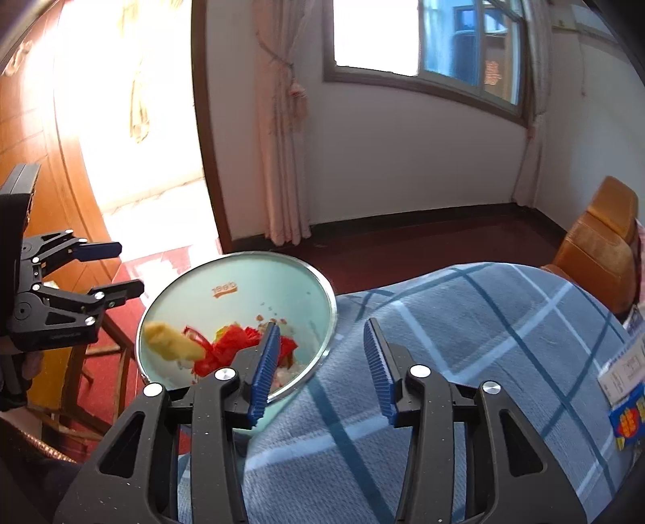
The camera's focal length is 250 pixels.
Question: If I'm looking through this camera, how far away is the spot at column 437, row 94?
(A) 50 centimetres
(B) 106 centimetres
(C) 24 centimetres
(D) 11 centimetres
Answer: (B)

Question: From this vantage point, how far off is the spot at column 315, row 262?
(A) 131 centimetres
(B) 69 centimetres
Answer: (A)

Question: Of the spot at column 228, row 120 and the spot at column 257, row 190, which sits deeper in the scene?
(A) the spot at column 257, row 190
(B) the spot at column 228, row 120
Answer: (A)

